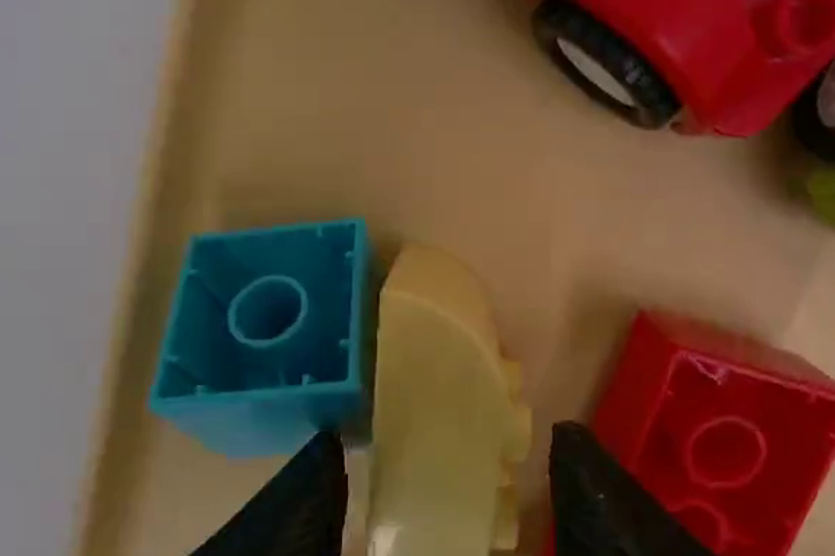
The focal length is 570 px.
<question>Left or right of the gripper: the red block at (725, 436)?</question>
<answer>right</answer>
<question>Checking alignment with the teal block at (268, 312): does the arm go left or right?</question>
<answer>left</answer>
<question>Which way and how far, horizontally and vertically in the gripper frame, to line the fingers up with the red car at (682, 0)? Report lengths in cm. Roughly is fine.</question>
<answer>right: 3, up: 7</answer>
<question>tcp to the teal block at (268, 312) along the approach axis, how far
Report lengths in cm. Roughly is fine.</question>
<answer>1</answer>
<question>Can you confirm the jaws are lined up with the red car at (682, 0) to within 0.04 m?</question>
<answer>Nope</answer>
